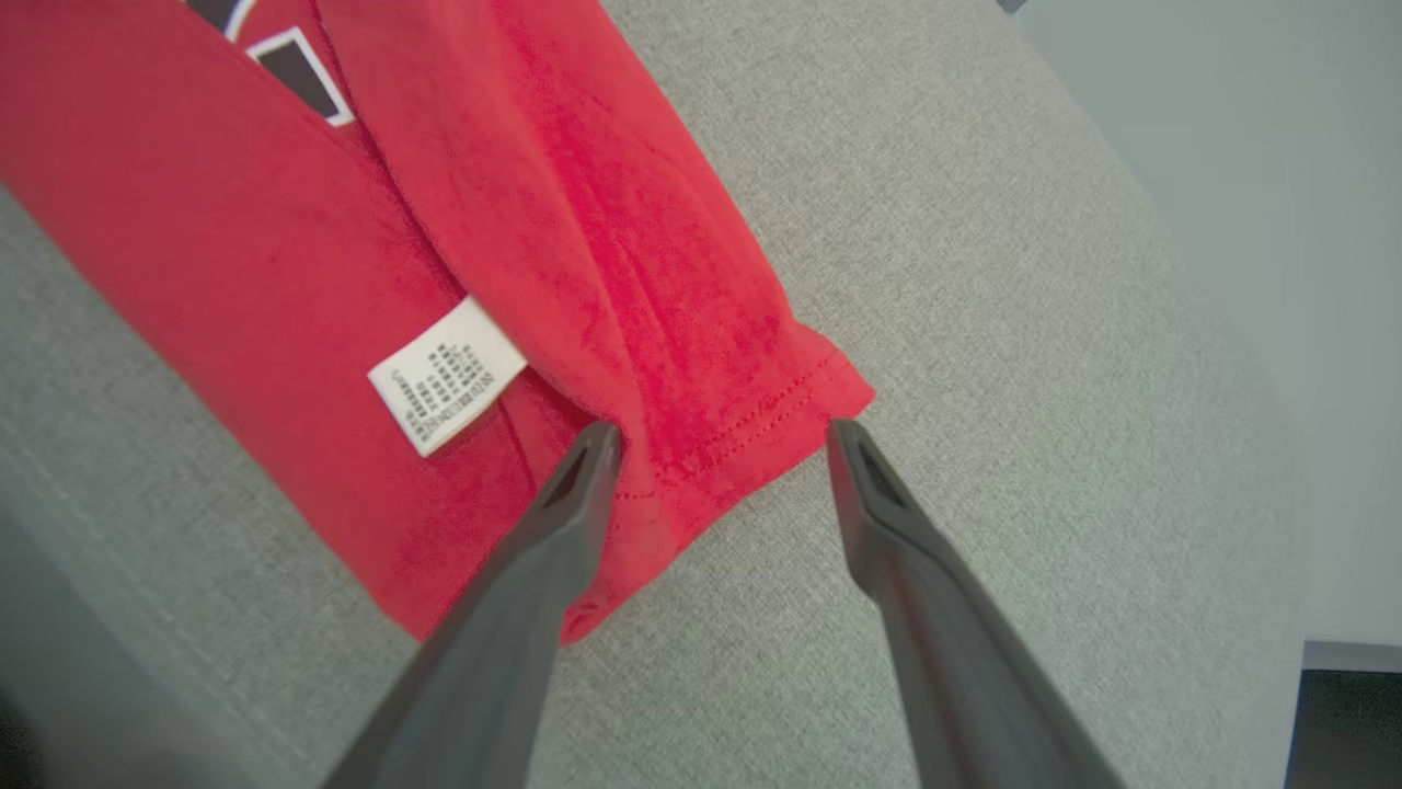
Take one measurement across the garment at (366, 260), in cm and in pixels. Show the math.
True size ~ 14.3 cm
Edges: (205, 401), (623, 38)
Size in the image = sqrt((623 - 205)**2 + (401 - 38)**2) = 554 px
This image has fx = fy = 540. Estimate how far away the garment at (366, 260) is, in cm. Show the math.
Depth = focal length * true size / size in the image = 540 * 14.3 / 554 = 13.9 cm
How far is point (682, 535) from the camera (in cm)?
13.4
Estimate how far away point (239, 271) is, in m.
0.122
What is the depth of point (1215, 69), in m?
0.500
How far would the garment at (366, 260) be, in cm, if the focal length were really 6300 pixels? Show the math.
Depth = focal length * true size / size in the image = 6300 * 14.3 / 554 = 162.6 cm
